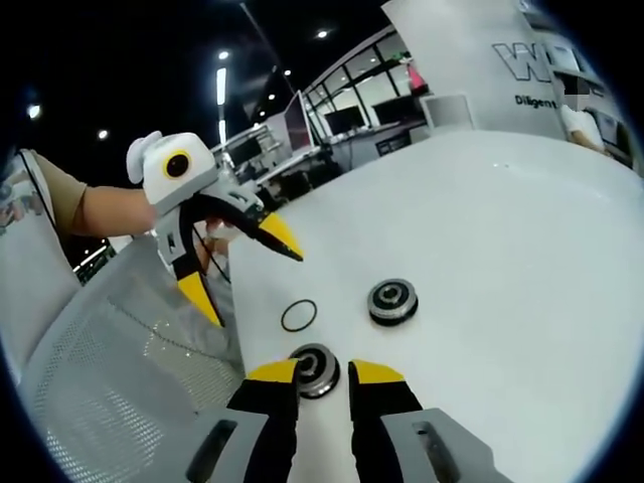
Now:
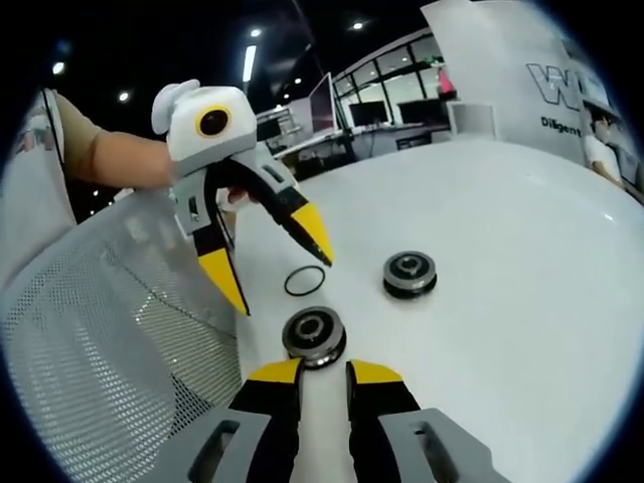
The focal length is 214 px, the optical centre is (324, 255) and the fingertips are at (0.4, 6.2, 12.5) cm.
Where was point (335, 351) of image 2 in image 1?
[330, 381]
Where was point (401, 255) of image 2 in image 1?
[383, 284]
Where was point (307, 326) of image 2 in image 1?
[304, 363]
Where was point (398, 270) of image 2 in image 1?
[381, 301]
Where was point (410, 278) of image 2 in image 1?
[392, 307]
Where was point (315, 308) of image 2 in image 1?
[310, 345]
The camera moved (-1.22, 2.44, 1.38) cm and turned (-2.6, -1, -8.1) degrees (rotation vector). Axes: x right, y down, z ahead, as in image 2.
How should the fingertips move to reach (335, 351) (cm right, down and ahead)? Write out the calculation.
Same point in image 1: (330, 381)
Lens distortion: too large to triangulate
Depth ≈ 12.1 cm
Right of the camera ≈ 0.6 cm
Down from the camera ≈ 5.9 cm
Offset = (right, down, depth) - fingertips = (0.6, 5.9, 12.1) - (0.4, 6.2, 12.5) = (0.2, -0.3, -0.4) cm
Would closing now pinch that exact spot? yes
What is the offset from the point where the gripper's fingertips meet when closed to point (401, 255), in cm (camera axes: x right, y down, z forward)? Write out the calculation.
Same point in image 1: (383, 284)
Lens distortion: small
With the camera's turn undone = (383, 284) rotated by (2.6, 1, 8.1) degrees = (383, 283)
Shift in y = 283 - 255 = 28 px
Pixels from centre = 283 - 255 = 28 px
Depth = (focal length * move down - pixels from centre * move ahead) / shift = (214 * 2.44 - 28 * 1.38) / 28 = (522.16 - 38.64) / 28 = 483.52 / 28 = 17.3 cm
Right of the camera ≈ 6.5 cm
Down from the camera ≈ 0.0 cm
Offset = (right, down, depth) - fingertips = (6.5, 0.0, 17.3) - (0.4, 6.2, 12.5) = (6.1, -6.2, 4.8) cm
Would closing now pinch that exact spot? no
